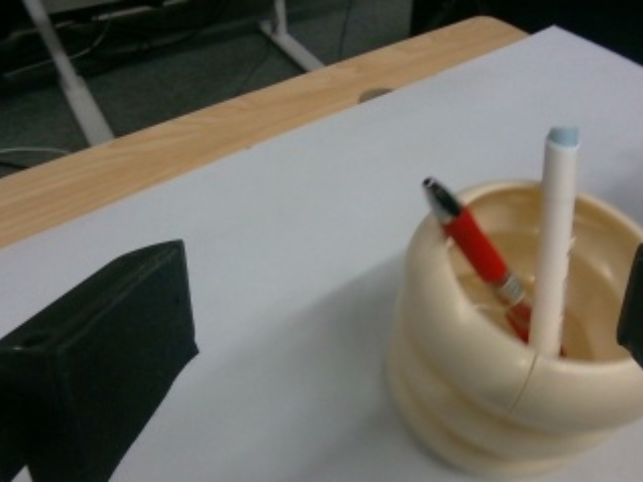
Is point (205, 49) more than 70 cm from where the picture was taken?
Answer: Yes
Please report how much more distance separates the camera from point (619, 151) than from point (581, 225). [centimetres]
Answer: 16.3 cm
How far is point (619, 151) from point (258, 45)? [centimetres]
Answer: 164.6 cm
